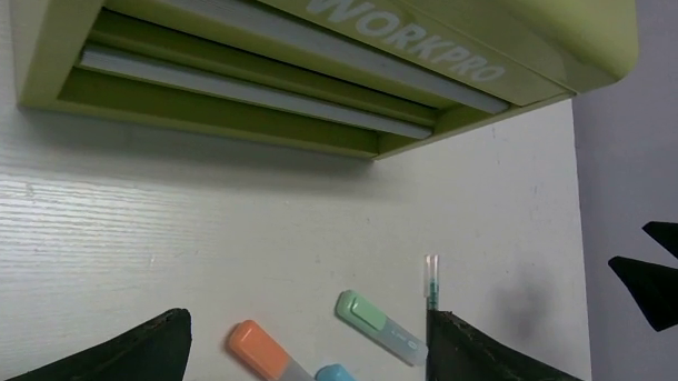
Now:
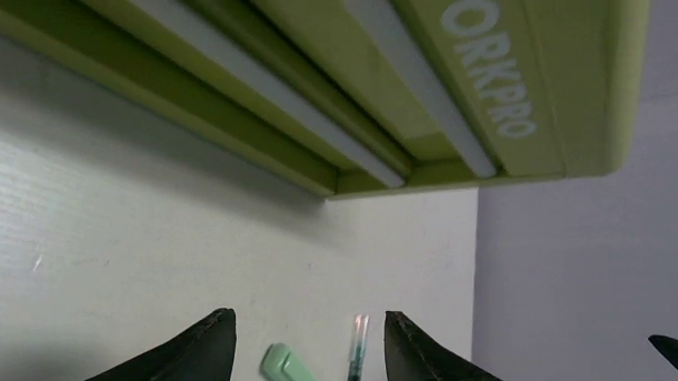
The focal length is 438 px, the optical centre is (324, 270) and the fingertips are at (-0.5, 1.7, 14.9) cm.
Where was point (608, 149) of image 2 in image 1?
[600, 62]
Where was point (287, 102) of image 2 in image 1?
[293, 105]
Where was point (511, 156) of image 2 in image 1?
[504, 92]
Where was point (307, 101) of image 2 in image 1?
[309, 99]
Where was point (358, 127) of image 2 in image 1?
[363, 103]
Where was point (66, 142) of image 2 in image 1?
[153, 175]
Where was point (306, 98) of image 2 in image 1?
[306, 96]
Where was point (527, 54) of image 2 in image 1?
[442, 29]
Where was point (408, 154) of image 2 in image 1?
[428, 107]
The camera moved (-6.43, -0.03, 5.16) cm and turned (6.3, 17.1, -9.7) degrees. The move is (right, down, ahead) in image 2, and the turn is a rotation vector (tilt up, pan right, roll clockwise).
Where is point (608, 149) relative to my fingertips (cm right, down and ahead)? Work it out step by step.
Same point in image 1: (600, 62)
Lens distortion: small
Without the rotation = (600, 62) rotated by (-6.3, -17.1, 9.7) degrees = (458, 171)
Parallax in x = 458 - 608 = -150 px
Pixels from centre = 458 - 324 = 134 px
Depth = (focal length * move right - pixels from centre * move ahead) / parallax = (438 * (-6.43) - 134 * 5.16) / (-150) = (-2816.34 - 691.44) / (-150) = -3507.78 / (-150) = 23.4 cm
Right of the camera ≈ 15.4 cm
Down from the camera ≈ -6.6 cm
Offset = (right, down, depth) - fingertips = (15.4, -6.6, 23.4) - (-0.5, 1.7, 14.9) = (15.9, -8.3, 8.5) cm
Would closing now pinch that exact spot? no
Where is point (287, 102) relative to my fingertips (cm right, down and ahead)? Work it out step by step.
Same point in image 1: (293, 105)
Lens distortion: small
Without the rotation = (293, 105) rotated by (-6.3, -17.1, 9.7) degrees = (185, 136)
Parallax in x = 185 - 287 = -102 px
Pixels from centre = 185 - 324 = -139 px
Depth = (focal length * move right - pixels from centre * move ahead) / parallax = (438 * (-6.43) - (-139) * 5.16) / (-102) = (-2816.34 - (-717.24)) / (-102) = -2099.1 / (-102) = 20.6 cm
Right of the camera = (x - centre x) * depth / focal length = (287 - 324) * 20.6 / 438 = -1.7 cm
Down from the camera = (y - centre y) * depth / focal length = (102 - 270) * 20.6 / 438 = -7.9 cm
Offset = (right, down, depth) - fingertips = (-1.7, -7.9, 20.6) - (-0.5, 1.7, 14.9) = (-1.2, -9.6, 5.7) cm
Would closing now pinch that exact spot? no
